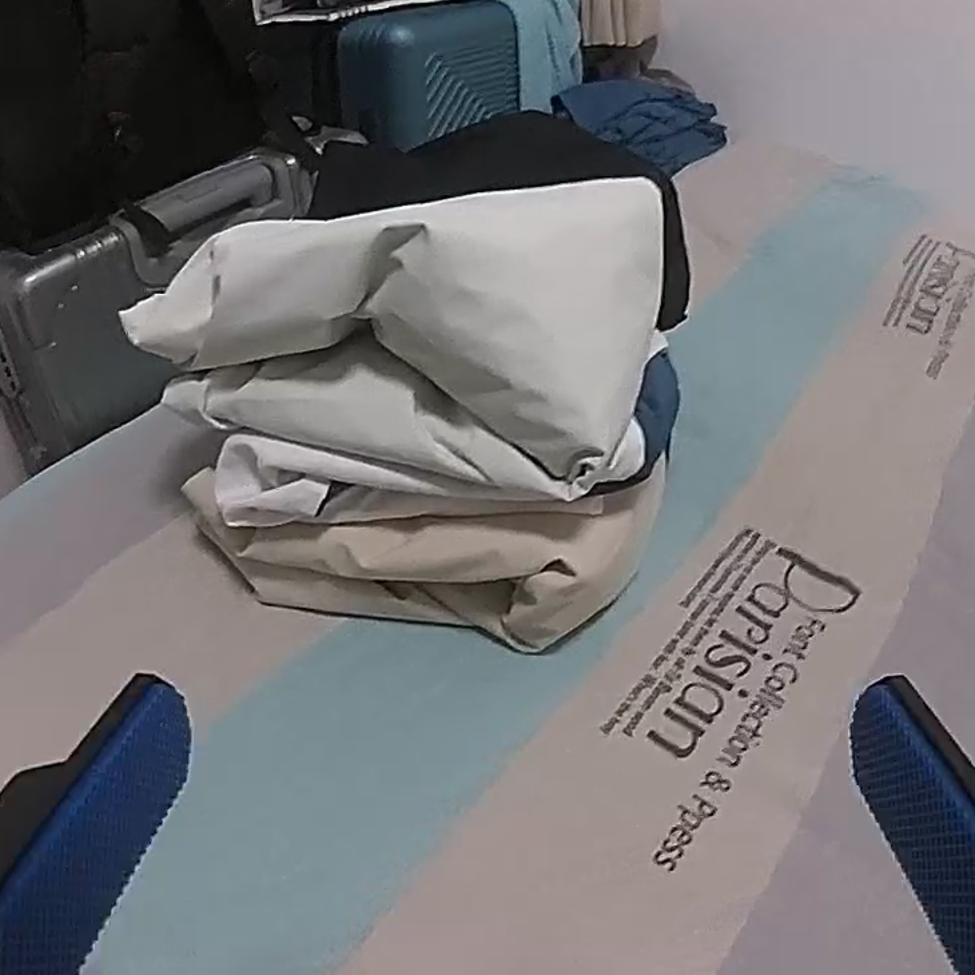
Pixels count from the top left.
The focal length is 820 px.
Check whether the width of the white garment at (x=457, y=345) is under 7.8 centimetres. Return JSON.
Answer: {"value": false}
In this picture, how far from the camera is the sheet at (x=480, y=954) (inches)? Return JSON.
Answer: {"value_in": 13.1}
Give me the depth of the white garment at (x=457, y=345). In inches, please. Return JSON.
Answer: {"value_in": 15.5}
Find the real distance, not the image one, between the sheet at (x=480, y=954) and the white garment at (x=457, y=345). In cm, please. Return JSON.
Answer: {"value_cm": 29.3}
